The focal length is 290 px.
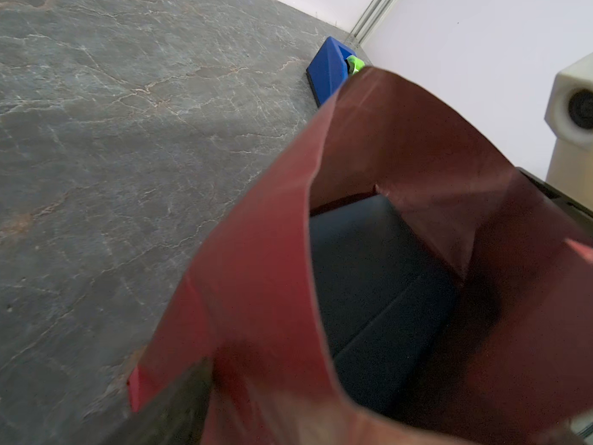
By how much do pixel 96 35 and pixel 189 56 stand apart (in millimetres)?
85

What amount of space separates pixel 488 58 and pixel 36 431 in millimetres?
808

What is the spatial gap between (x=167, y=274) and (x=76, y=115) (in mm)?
136

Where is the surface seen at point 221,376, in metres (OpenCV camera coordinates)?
(-0.022, 0.044, 0.093)

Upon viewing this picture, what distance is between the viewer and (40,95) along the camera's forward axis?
238 mm

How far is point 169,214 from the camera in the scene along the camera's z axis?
9.58 inches

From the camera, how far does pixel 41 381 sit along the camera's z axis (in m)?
0.167

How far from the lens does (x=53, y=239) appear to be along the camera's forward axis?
0.199 meters

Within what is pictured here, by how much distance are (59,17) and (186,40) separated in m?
0.113

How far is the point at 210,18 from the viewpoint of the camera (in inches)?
15.95

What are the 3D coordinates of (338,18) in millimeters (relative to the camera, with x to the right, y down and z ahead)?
(109, -480, 710)

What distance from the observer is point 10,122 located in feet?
0.718

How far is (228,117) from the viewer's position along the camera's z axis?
33.0 centimetres

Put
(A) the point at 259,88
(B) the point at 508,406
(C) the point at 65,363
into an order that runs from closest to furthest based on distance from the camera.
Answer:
1. (B) the point at 508,406
2. (C) the point at 65,363
3. (A) the point at 259,88

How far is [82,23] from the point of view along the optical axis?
0.946 feet

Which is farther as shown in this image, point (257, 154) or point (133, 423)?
point (257, 154)

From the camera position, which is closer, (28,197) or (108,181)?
(28,197)

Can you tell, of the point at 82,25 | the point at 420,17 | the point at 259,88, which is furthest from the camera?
the point at 420,17

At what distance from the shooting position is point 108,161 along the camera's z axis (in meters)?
0.239

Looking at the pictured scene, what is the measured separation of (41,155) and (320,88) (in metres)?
0.343

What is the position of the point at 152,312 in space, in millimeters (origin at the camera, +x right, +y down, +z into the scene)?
(-92, 55, 205)

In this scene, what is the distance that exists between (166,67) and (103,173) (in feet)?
0.471

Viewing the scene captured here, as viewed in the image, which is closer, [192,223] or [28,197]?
[28,197]
